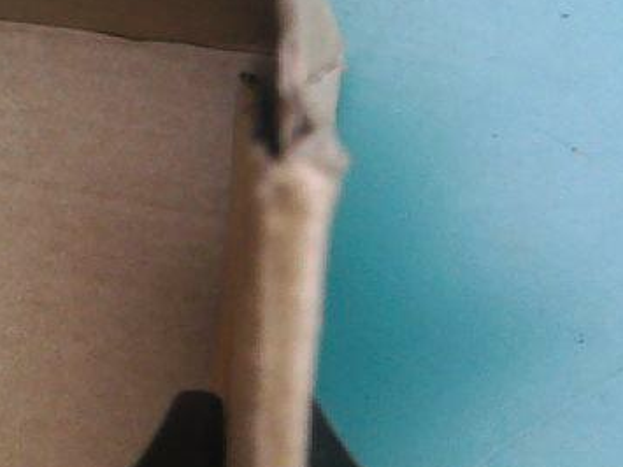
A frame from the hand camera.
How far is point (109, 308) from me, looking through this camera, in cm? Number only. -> 17.2
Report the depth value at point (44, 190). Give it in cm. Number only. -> 16.8
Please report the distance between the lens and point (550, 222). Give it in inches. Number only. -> 6.9
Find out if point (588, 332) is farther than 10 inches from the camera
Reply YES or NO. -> NO
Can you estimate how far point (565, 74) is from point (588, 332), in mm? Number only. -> 51
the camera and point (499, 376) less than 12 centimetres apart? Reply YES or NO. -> NO
